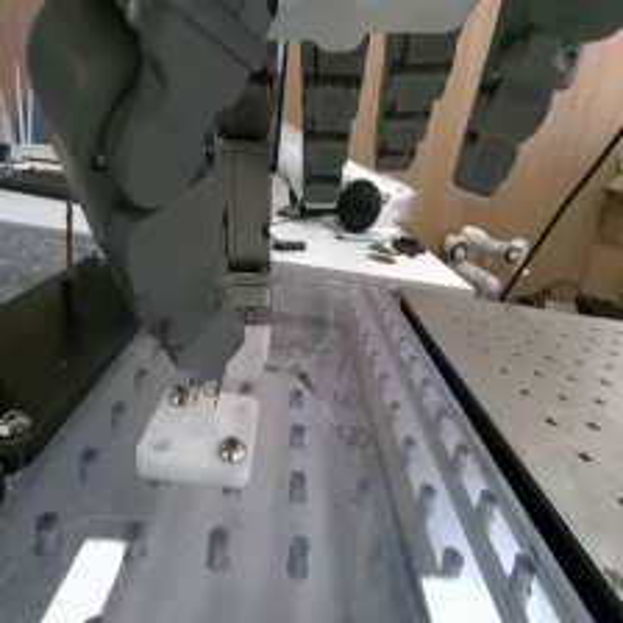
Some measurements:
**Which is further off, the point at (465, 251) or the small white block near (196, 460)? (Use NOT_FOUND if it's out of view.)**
The point at (465, 251) is the farther one.

